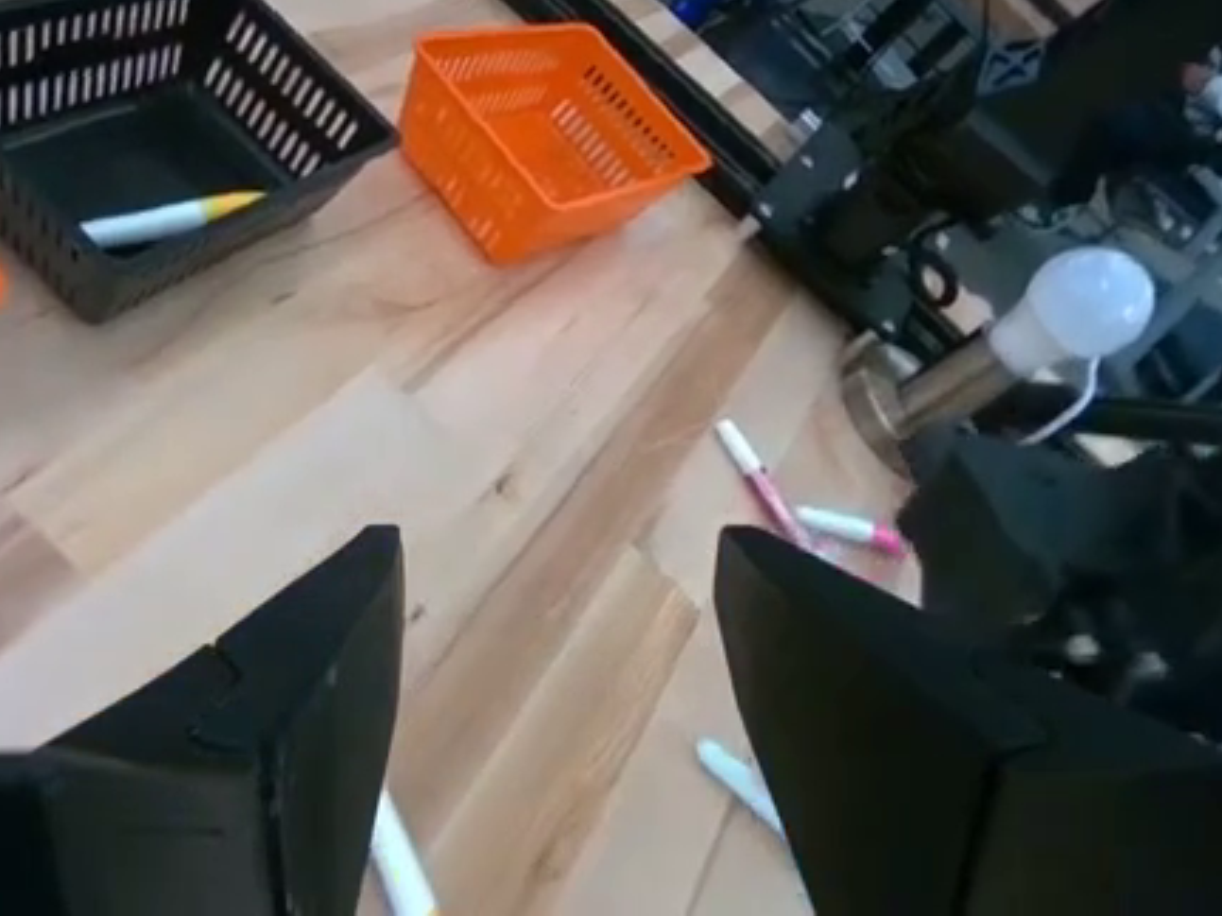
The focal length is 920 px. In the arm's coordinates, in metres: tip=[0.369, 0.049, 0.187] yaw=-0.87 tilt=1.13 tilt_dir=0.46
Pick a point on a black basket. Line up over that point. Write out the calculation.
Black basket: pixel (126, 134)
Going straight down, the gripper lands: below the picture
Error right in the picture ≈ -0.091 m
Error up in the picture ≈ 0.281 m
Picture right, in the arm's axes = (cos(yaw), sin(yaw)) = (cos(-0.87), sin(-0.87)) = (0.645, -0.764)
Picture up, in the arm's axes = (-sin(yaw), cos(yaw)) = (0.764, 0.645)
Move = error right · picture right + error up · picture up = -0.091 · (0.645, -0.764) + 0.281 · (0.764, 0.645) = (0.156, 0.251) m
New position = tip + move = (0.369, 0.049) + (0.156, 0.251) = (0.525, 0.300) m
Length of the move = √(0.156² + 0.251²) = 0.296 m
Lined up before moving (within 0.02 m)? 0.296 ≥ 0.02, so no
